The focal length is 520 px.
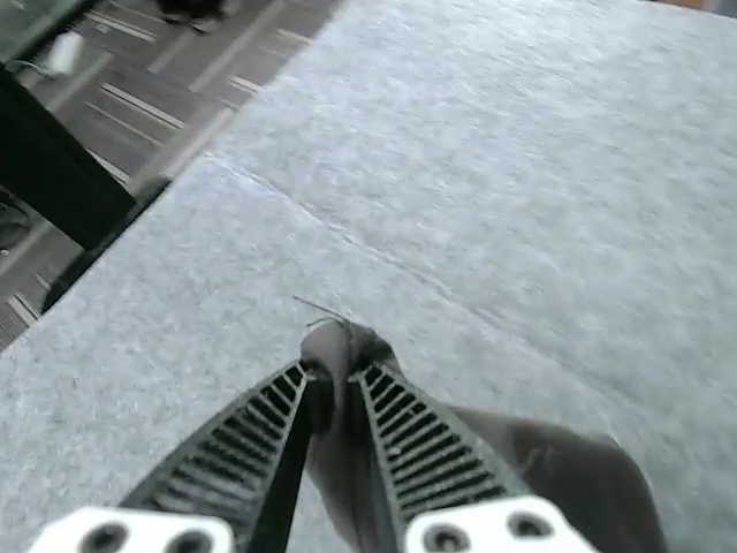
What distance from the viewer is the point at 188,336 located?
1.178ft

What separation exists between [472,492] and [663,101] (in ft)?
1.229

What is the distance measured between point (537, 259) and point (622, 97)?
0.481ft

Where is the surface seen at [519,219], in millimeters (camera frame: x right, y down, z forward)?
(107, -34, 345)

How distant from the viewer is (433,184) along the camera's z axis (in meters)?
0.375

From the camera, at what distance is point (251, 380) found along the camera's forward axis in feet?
1.089

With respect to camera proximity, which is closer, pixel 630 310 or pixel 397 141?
pixel 630 310

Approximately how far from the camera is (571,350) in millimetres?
296

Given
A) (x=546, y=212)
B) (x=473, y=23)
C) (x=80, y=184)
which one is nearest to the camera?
(x=546, y=212)

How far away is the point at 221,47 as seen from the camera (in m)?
1.796

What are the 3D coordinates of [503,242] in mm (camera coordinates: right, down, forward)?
(95, -19, 339)

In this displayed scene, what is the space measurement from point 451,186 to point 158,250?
0.741 feet

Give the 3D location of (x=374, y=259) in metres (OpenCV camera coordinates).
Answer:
(0.012, -0.008, 0.355)

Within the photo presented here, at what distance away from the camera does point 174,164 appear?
61.75 inches

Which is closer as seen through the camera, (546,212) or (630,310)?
(630,310)

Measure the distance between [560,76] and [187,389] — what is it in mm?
349

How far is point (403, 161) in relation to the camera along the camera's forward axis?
0.392m

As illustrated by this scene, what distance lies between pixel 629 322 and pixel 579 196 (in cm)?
9.1

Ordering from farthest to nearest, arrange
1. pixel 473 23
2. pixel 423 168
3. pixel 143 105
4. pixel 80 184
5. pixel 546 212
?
pixel 143 105 > pixel 80 184 > pixel 473 23 > pixel 423 168 > pixel 546 212

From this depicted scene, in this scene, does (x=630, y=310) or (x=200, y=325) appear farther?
(x=200, y=325)

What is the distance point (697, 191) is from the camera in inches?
12.83

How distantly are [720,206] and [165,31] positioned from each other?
203.6cm

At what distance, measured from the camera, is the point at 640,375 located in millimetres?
281
